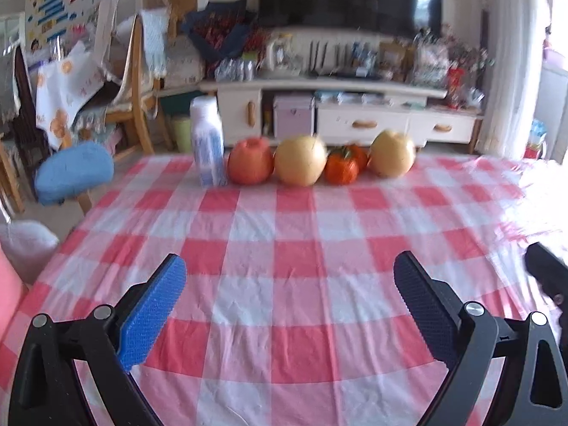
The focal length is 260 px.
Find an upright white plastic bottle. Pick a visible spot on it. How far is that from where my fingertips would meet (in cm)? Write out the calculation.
Where the fingertips would meet: pixel (291, 250), depth ≈ 13.1 cm
Upright white plastic bottle: pixel (207, 146), depth ≈ 37.5 cm
Ahead = object depth - fingertip depth = 37.5 - 13.1 = 24.4 cm
Right of the fingertips ≈ -12.5 cm
Down from the fingertips ≈ -8.9 cm
Straight-line distance = √(ahead² + right² + down²) = √(24.4² + (-12.5)² + (-8.9)²) = 28.8 cm
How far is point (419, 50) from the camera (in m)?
1.29
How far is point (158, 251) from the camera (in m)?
0.28
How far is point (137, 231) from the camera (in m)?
0.31
